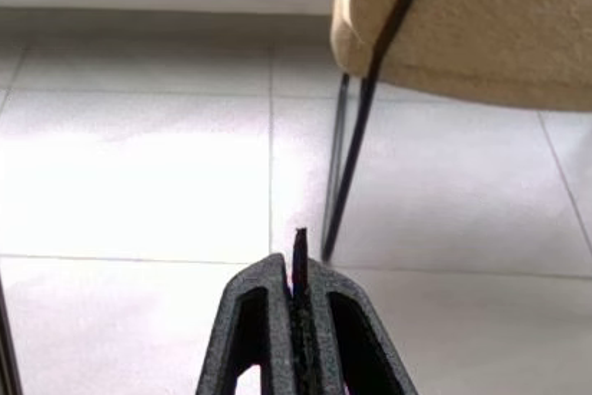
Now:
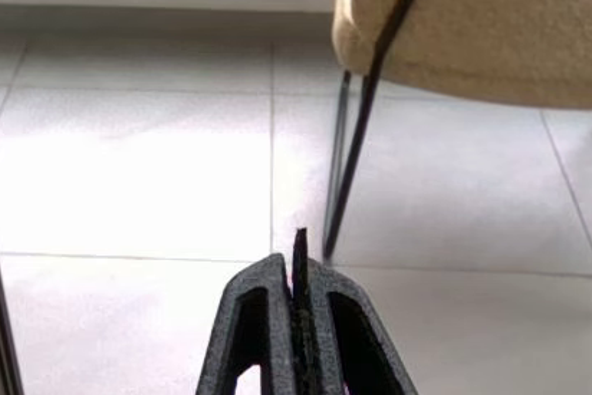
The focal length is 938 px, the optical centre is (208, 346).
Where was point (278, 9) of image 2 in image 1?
[276, 11]
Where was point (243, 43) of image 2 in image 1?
[242, 46]
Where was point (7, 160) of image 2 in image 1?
[6, 162]
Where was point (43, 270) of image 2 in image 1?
[43, 272]
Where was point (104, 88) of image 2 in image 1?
[103, 90]
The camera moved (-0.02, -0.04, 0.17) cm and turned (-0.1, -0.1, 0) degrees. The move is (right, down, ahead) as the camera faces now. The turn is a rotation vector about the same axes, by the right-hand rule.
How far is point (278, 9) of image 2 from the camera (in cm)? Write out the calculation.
Same point in image 1: (276, 11)
Lens distortion: small
Corrected for the turn = (276, 11) rotated by (0.1, 0.1, 0) degrees = (278, 9)
Disparity in x = 278 − 278 = 0 px, too small to triangulate
Estimated depth ≈ 237.0 cm
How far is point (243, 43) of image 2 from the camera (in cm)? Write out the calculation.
Same point in image 1: (242, 46)
Lens distortion: small
Corrected for the turn = (242, 46) rotated by (0.1, 0.1, 0) degrees = (244, 44)
Disparity in x = 244 − 243 = 1 px, too small to triangulate
Estimated depth ≈ 232.8 cm
